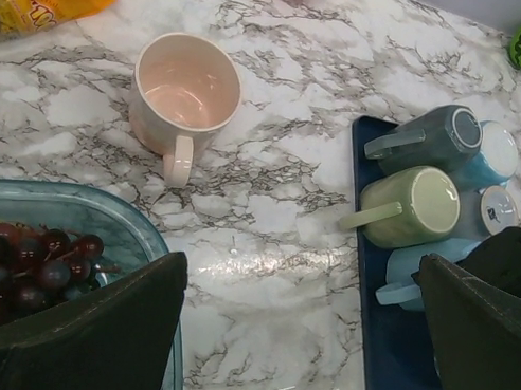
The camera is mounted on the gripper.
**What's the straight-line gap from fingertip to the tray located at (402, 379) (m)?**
0.394m

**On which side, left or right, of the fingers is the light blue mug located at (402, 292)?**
right

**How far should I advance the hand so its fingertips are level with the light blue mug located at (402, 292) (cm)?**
13.5cm

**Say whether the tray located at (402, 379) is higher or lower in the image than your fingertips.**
lower

